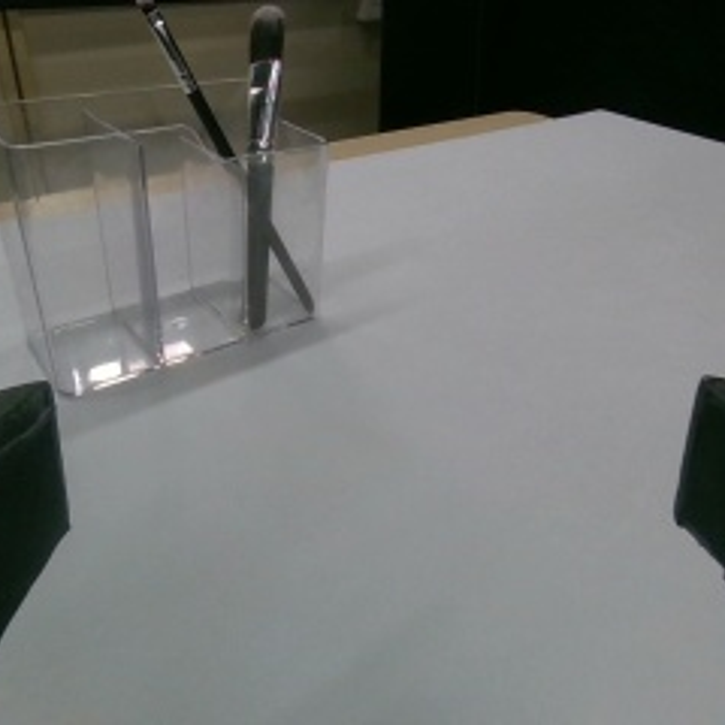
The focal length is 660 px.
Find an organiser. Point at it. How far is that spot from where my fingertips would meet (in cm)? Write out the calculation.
Where the fingertips would meet: at (361, 405), depth ≈ 11.4 cm
Organiser: at (128, 219), depth ≈ 23.7 cm
Forward = object depth - fingertip depth = 23.7 - 11.4 = 12.3 cm
Right of the fingertips ≈ -7.4 cm
Down from the fingertips ≈ -5.9 cm
Distance = √(forward² + right² + down²) = √(12.3² + (-7.4)² + (-5.9)²) = 15.5 cm
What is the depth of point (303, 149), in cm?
26.5
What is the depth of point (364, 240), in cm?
40.0
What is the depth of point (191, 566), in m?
0.199
